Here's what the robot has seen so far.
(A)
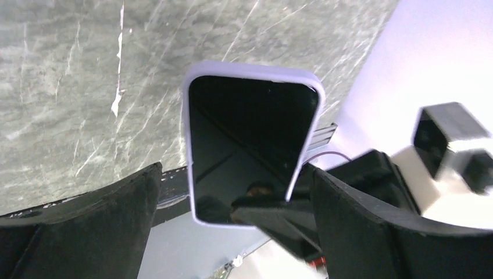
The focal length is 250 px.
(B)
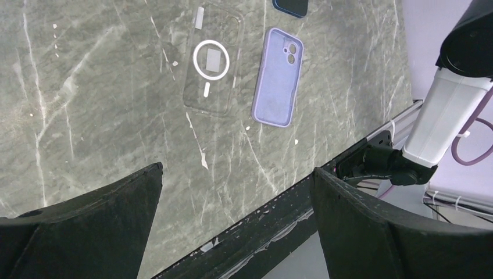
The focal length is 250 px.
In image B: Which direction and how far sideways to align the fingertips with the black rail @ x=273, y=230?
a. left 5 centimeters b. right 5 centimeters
b. right 5 centimeters
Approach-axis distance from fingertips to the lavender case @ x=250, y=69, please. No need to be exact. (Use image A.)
2 centimeters.
